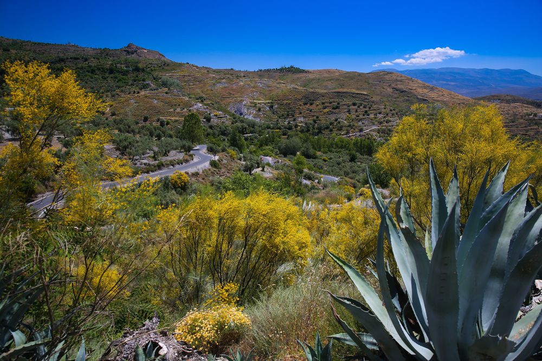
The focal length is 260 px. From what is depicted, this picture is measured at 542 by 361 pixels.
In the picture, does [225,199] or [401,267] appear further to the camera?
[225,199]

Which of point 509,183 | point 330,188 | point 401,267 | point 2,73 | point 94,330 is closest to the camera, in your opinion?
point 401,267

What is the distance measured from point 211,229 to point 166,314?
1.91m

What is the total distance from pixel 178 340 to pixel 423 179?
6834mm

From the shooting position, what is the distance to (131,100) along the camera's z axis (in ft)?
173

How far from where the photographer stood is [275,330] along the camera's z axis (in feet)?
9.78

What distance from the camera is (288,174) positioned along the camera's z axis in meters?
26.0

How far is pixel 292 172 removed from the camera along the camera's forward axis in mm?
27219

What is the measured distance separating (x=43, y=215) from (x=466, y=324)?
9.11 metres

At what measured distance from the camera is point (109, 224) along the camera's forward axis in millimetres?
5660

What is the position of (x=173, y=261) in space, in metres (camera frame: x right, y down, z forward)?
(-2.27, 1.89, 6.11)

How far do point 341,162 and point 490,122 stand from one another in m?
35.1

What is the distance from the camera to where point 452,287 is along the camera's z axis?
4.12 feet

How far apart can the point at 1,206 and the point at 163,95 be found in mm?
61438

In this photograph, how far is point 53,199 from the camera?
18.4ft

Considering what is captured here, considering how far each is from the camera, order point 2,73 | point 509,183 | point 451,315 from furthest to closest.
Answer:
1. point 2,73
2. point 509,183
3. point 451,315

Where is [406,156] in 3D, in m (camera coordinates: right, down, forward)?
(3.85, -0.69, 7.46)

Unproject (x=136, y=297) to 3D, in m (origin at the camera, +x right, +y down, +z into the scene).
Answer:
(-2.47, 2.16, 4.82)

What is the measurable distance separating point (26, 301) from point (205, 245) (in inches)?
175

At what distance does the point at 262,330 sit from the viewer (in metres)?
3.23

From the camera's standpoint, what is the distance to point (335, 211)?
29.5ft

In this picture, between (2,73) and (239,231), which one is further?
(2,73)

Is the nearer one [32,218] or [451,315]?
[451,315]
